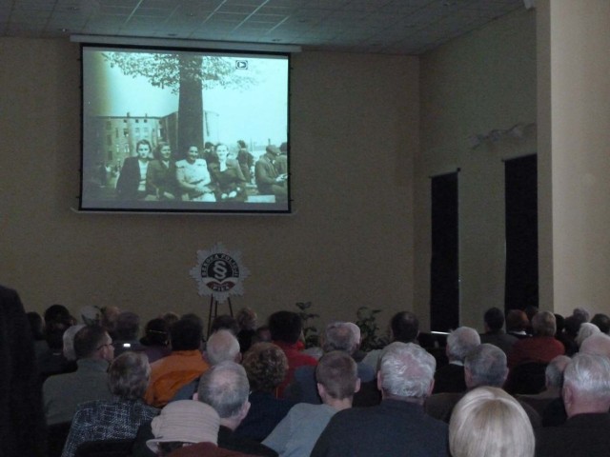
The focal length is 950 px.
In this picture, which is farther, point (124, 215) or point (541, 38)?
point (124, 215)

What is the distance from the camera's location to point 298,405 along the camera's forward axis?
153 inches

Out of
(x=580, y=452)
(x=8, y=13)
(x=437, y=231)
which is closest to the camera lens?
(x=580, y=452)

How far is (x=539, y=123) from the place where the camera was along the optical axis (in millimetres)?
8930

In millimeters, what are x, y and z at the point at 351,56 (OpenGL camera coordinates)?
(668, 2486, -13789)

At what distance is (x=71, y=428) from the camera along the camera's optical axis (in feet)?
12.8

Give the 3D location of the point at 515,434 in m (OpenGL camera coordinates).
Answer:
(0.48, -0.47, -2.18)

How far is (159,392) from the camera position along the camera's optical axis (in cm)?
530

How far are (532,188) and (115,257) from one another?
5.57m

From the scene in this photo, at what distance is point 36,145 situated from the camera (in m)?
12.6

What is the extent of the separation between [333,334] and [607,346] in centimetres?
161

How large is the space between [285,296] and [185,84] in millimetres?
3252

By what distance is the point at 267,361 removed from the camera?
4.27 meters

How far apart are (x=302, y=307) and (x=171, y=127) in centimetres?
302

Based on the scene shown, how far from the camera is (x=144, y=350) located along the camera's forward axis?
6.36 meters

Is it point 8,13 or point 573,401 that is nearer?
point 573,401

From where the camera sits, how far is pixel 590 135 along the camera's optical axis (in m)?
8.79

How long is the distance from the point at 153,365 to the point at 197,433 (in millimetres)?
2842

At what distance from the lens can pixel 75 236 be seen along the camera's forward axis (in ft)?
41.6

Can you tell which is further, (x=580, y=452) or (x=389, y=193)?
(x=389, y=193)

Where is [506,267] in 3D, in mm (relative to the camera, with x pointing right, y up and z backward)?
(2406, -461, -11391)

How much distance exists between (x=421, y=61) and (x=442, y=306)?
3.65 m

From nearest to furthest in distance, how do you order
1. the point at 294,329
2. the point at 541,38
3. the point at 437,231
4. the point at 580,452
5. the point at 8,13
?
1. the point at 580,452
2. the point at 294,329
3. the point at 541,38
4. the point at 8,13
5. the point at 437,231
